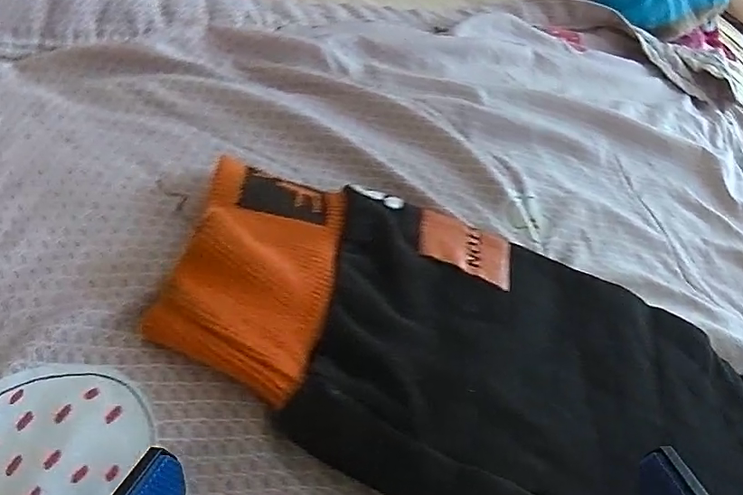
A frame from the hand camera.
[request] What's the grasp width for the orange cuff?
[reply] Edge to edge, the orange cuff spans 4.7 cm.
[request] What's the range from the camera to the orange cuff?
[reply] The orange cuff sits 15.9 cm from the camera.
